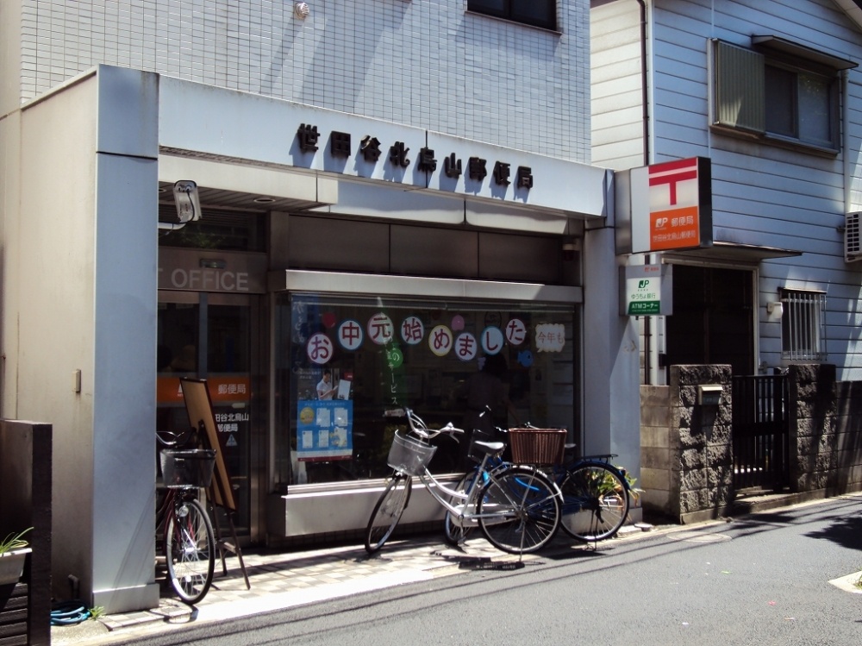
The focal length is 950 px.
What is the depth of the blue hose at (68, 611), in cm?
668.4
